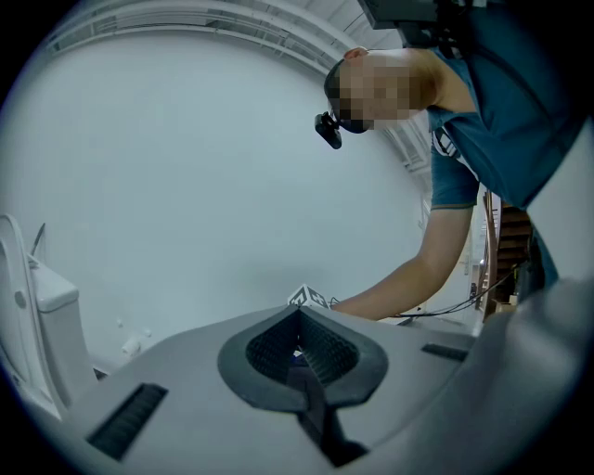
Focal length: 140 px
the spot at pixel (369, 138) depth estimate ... 1158 mm.
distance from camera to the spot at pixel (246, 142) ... 597 mm.
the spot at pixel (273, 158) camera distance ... 663 mm.
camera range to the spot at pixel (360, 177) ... 999 mm.
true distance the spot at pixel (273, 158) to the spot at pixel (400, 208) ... 1467 mm.
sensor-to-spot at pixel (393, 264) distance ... 1203 mm.
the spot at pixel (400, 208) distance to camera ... 1350 mm.
